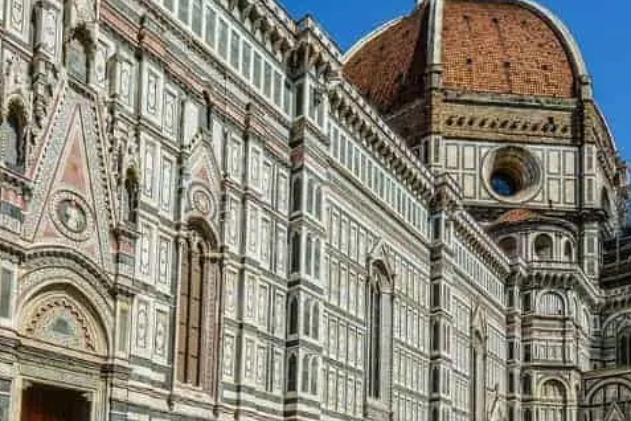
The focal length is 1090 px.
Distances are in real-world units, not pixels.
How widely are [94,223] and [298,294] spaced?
44.3 feet

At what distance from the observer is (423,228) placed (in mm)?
62207

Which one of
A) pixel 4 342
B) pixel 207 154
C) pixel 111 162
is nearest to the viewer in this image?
pixel 4 342

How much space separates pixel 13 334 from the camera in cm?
2658

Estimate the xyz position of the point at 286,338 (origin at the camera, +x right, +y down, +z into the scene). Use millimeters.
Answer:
(-1139, 4996, 42459)

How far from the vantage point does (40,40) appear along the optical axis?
29367 millimetres

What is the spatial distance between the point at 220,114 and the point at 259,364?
9318 millimetres

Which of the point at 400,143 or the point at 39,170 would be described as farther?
the point at 400,143

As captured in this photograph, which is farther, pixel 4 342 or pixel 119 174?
pixel 119 174

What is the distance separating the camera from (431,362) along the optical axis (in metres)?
61.3

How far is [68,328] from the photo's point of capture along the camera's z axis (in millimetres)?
29426

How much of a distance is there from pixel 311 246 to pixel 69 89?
1611cm

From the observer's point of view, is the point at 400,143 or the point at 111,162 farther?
the point at 400,143

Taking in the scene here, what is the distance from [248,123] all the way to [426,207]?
79.3 ft

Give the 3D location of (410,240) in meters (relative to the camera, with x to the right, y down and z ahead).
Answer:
(5.15, 1.63, 59.49)

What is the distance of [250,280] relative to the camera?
39.8 metres

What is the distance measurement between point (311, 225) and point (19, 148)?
17.8 m

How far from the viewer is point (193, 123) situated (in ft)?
122

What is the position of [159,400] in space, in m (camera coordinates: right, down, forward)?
(-4.86, 5.91, 33.50)

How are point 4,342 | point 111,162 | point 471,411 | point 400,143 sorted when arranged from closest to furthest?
point 4,342
point 111,162
point 400,143
point 471,411

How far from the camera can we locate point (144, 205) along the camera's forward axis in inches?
1322

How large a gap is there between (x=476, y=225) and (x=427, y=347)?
12.7 meters

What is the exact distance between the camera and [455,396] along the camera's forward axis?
212 ft
